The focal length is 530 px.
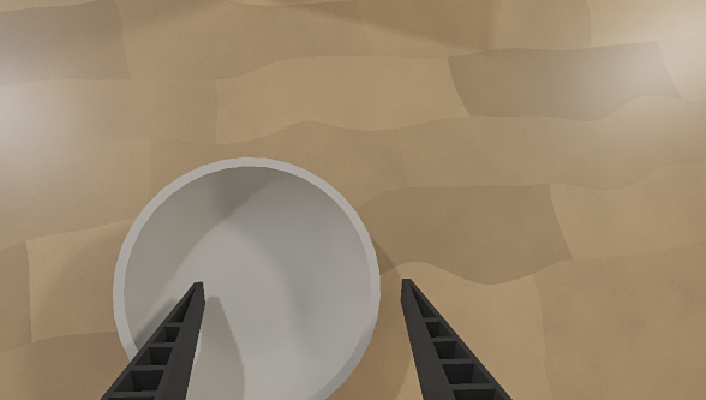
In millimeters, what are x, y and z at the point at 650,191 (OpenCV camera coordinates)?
(118, -4, 218)

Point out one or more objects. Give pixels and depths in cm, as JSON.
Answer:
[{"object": "bowl", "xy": [257, 285], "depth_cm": 17.3}]

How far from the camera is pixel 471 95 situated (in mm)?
213

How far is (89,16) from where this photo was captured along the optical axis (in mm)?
188

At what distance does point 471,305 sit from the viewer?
191mm

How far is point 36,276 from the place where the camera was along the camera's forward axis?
0.533 feet

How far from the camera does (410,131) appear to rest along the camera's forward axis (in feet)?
0.67

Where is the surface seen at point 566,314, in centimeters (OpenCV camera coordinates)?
(7.7, 4.1, 19.7)

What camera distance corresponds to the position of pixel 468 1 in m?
0.23

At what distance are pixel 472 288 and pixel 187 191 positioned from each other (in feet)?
0.34

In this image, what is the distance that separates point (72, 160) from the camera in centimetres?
17.4

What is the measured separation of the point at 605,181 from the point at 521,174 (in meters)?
0.04

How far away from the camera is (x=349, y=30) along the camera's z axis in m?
0.21

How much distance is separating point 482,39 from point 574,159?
62mm
